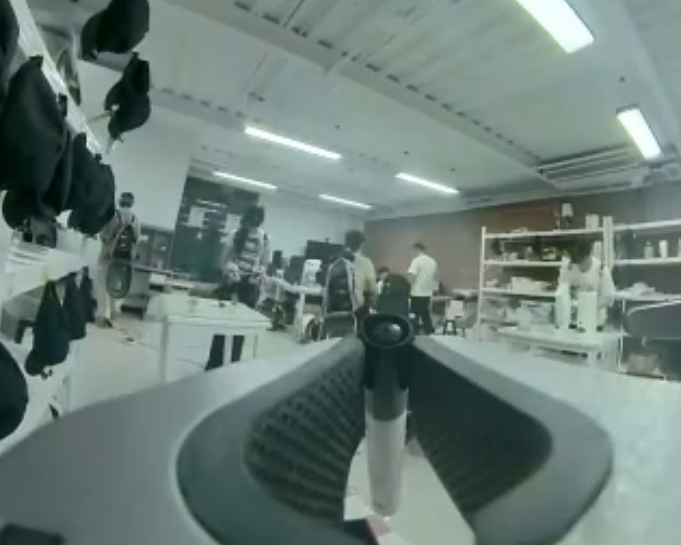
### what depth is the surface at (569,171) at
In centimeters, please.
Close to 365.2 centimeters.

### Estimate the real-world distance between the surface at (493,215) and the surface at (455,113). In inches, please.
I'd say 95.2 inches.

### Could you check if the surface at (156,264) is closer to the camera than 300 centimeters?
No.

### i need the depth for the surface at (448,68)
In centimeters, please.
About 225.8 centimeters from the camera.

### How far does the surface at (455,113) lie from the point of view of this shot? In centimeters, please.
I'd say 298.0 centimeters.

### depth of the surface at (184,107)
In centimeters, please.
I'd estimate 351.7 centimeters.

